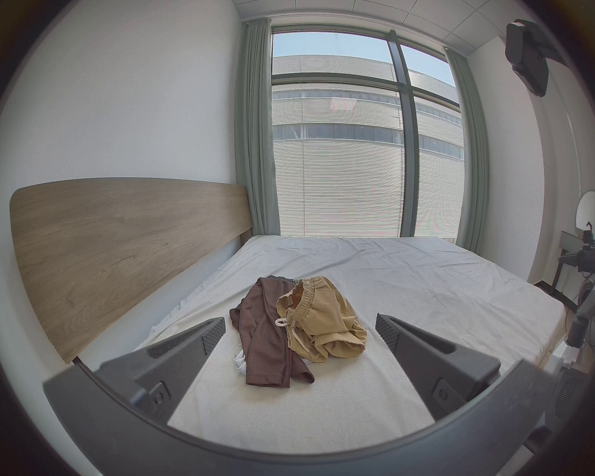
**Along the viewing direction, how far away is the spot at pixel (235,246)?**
121.7 centimetres

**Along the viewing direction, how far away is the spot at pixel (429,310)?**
45.9 centimetres

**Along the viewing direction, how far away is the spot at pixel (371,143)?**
137.4 centimetres

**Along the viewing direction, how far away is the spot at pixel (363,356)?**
34.4 centimetres

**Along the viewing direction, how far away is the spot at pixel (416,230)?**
144.0 centimetres

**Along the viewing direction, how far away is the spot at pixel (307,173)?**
148.5 centimetres

